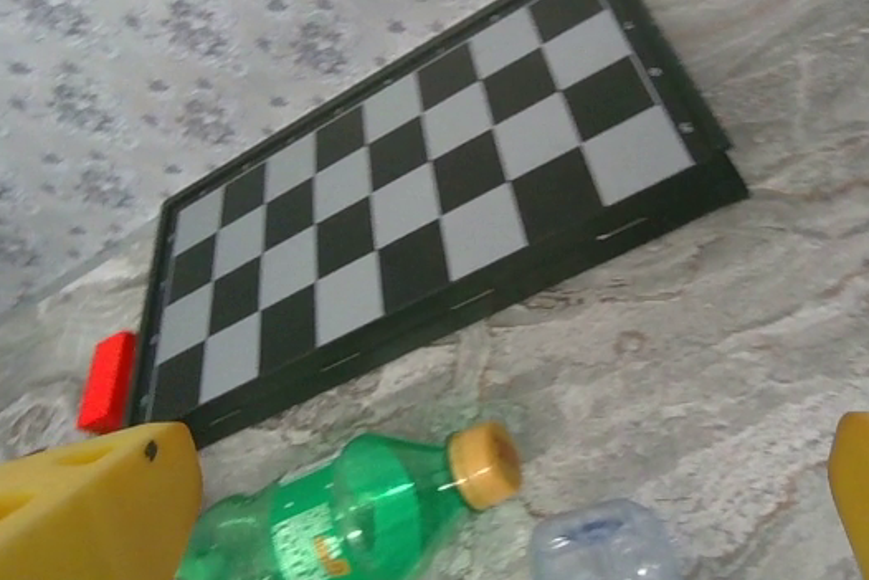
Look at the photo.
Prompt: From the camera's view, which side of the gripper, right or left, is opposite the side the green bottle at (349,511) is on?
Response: right

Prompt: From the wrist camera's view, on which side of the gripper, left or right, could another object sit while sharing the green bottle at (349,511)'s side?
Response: left

